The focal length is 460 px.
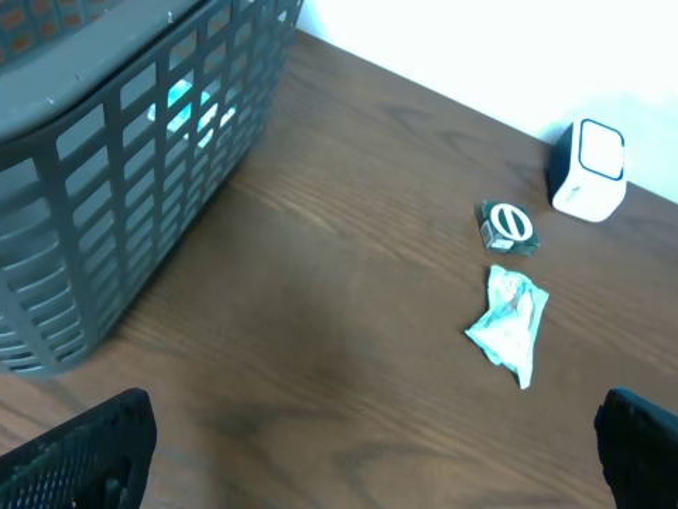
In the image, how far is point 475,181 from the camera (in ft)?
1.99

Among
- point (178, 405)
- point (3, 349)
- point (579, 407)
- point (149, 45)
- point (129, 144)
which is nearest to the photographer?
point (149, 45)

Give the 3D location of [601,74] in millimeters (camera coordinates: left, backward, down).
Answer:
(-368, -615, -253)

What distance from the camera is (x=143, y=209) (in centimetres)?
29.6

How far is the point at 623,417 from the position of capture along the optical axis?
79mm

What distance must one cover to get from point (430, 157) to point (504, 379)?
305mm

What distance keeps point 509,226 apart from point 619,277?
0.595ft

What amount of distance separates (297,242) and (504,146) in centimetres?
38.2

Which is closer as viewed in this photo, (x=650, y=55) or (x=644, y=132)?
(x=650, y=55)

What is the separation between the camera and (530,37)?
0.61m

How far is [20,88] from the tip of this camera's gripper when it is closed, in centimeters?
14.7

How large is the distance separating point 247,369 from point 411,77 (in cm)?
51.8

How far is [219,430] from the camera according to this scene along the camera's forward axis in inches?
13.95

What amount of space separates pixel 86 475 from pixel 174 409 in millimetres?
297

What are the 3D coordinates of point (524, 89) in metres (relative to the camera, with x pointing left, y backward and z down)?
(-0.276, -0.662, -0.245)

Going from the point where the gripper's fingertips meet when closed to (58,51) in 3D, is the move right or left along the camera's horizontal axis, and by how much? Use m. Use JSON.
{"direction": "left", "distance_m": 0.102}

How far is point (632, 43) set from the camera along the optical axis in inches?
22.70

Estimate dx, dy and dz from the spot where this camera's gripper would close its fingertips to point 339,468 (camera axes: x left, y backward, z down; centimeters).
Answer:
(0.5, -26.4, 13.4)

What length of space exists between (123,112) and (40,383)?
0.795 feet

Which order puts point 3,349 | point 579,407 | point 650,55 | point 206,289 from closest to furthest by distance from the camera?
point 3,349 → point 206,289 → point 579,407 → point 650,55

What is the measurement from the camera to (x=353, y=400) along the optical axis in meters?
0.39

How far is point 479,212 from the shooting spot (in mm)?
572

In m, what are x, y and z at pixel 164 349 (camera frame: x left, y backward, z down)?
(0.140, -0.379, 0.077)

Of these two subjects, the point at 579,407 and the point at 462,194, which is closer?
the point at 579,407

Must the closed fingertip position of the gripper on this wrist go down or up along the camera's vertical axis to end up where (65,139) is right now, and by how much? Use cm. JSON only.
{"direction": "up", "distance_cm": 8.0}

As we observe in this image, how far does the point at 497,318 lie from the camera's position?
0.44 m

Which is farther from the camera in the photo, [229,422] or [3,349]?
[229,422]
